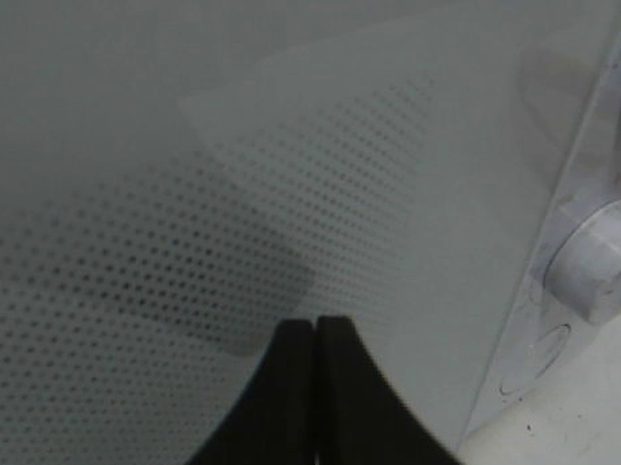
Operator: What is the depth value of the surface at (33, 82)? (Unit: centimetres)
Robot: Approximately 7.6cm.
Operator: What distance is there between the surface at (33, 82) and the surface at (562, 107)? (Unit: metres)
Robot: About 0.114m, straight-line.
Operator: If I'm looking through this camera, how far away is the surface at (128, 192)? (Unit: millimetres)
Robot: 92mm or so.
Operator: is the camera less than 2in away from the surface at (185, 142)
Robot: No
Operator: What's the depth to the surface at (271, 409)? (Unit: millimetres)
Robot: Close to 88mm.
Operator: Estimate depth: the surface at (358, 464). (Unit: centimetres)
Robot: It's about 7.6cm away.
